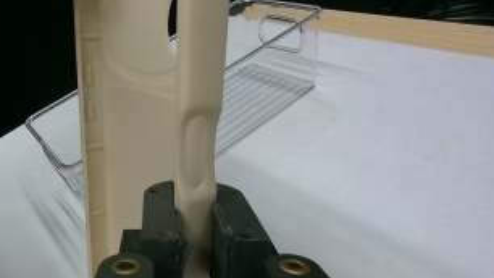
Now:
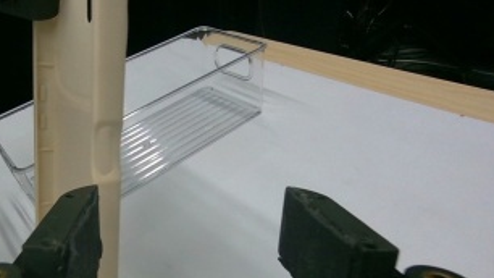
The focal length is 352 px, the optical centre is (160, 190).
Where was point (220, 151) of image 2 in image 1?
[274, 133]
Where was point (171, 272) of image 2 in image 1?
hidden
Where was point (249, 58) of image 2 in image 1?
[300, 28]
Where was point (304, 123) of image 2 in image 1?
[366, 95]
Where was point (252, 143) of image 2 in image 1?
[309, 121]
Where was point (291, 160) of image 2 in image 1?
[357, 138]
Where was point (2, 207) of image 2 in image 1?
[49, 207]
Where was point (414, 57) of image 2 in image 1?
[467, 12]
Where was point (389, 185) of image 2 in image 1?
[482, 158]
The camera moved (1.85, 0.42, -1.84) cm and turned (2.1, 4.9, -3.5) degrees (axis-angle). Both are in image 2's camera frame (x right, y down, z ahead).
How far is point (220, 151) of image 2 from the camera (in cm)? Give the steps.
In image 1: (274, 133)
Lens distortion: small
Without the rotation = (274, 133) rotated by (-2.1, -4.9, 3.5) degrees = (244, 153)
Disparity in x = 244 - 220 = 24 px
Pixels from centre = 244 - 160 = 84 px
Depth = (focal length * move right - pixels from centre * move ahead) / disparity = (352 * 1.85 - 84 * (-1.84)) / 24 = (651.2 - (-154.56)) / 24 = 805.76 / 24 = 33.6 cm
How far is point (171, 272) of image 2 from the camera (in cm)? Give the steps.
In image 1: hidden, so can't triangulate
Depth by eye: about 25.0 cm
